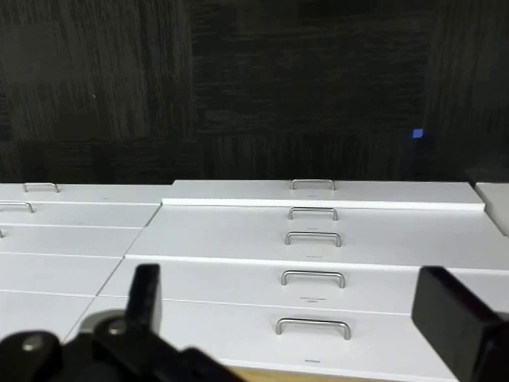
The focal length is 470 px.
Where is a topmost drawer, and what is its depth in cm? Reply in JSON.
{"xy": [300, 192], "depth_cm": 122.1}
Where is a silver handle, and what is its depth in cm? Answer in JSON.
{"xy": [283, 322], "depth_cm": 72.6}
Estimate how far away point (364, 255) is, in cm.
93.1
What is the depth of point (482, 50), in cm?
117.1
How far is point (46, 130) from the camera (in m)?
1.52
